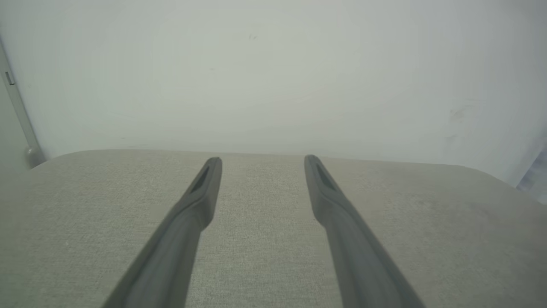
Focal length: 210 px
point (169, 87) range from camera: 60 cm
point (263, 107) depth from viewpoint: 64 cm
depth at point (364, 83): 64 cm
point (295, 131) z-depth: 69 cm
depth at point (476, 224): 33 cm
point (204, 89) depth: 61 cm
3D dist point (295, 131) to point (476, 224): 48 cm
